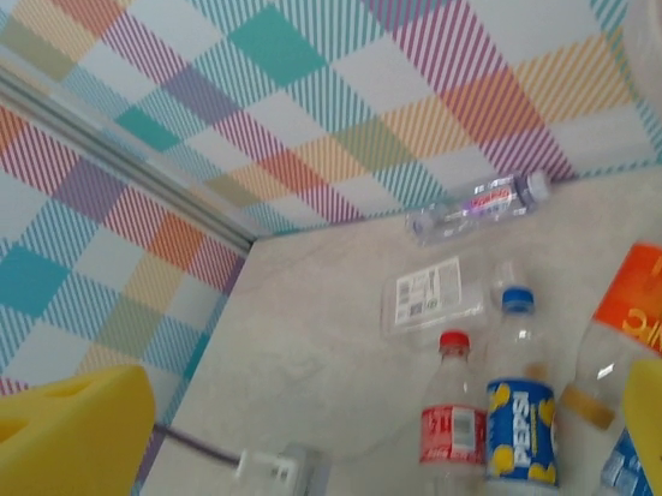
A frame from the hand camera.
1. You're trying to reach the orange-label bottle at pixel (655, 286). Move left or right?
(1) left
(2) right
2
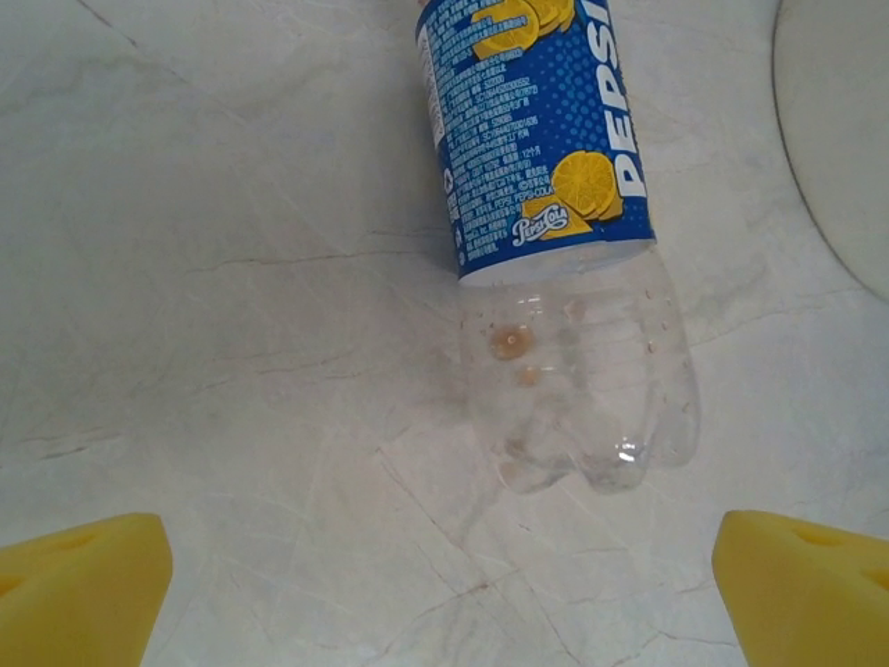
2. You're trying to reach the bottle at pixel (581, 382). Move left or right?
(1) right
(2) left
1
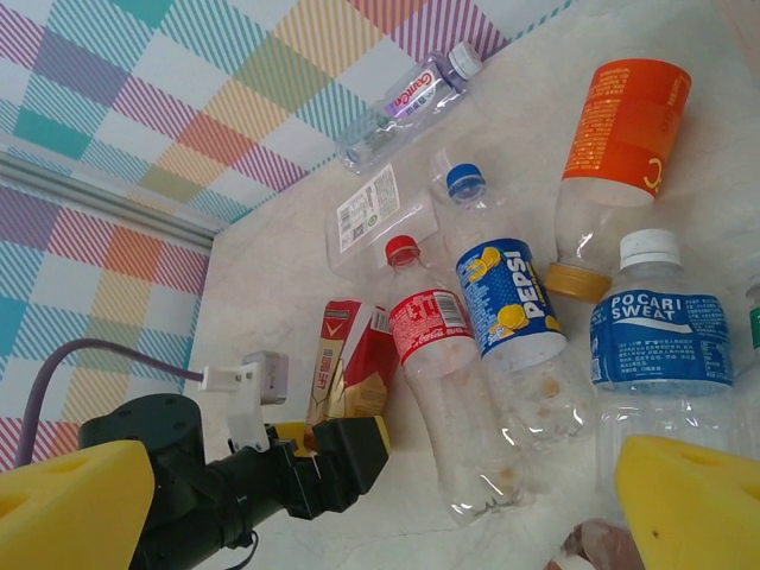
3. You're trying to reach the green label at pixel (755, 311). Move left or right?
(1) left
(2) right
2
